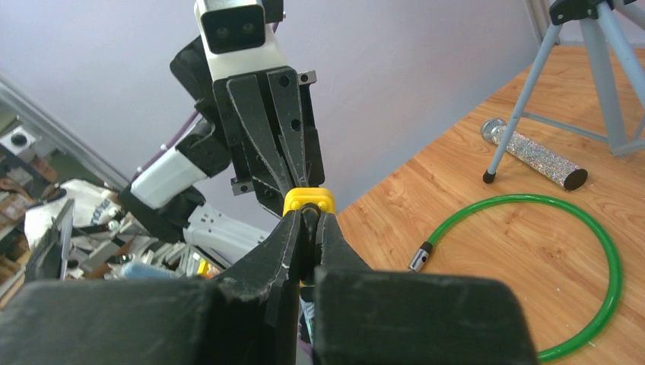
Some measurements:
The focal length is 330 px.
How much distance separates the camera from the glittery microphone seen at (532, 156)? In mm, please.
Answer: 552 millimeters
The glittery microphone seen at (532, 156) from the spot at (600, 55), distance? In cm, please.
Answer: 20.1 centimeters
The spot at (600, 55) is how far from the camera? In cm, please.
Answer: 38.5 centimeters
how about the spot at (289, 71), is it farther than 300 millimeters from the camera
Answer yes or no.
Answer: no
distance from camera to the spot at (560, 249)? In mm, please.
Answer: 455 millimeters
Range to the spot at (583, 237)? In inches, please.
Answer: 17.6 inches
